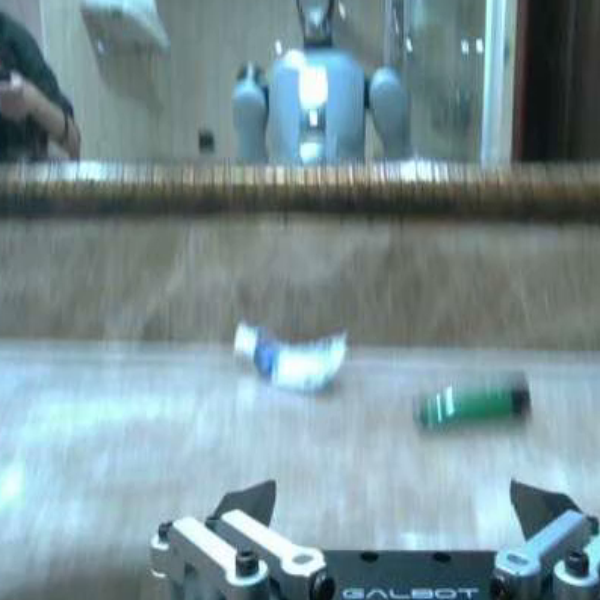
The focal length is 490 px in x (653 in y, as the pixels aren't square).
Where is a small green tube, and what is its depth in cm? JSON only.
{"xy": [457, 405], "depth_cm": 42.8}
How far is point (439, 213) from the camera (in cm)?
61.3
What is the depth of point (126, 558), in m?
0.263
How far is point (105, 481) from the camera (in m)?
0.333
